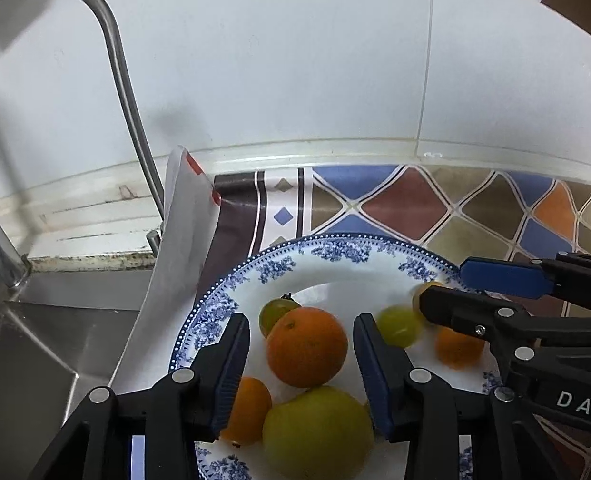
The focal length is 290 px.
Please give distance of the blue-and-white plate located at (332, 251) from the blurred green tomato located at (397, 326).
Estimated: 81 mm.
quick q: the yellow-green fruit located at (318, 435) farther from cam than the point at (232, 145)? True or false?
false
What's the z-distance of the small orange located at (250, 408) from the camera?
The small orange located at (250, 408) sits about 123 mm away.
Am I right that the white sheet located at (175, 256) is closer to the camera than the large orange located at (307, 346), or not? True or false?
false
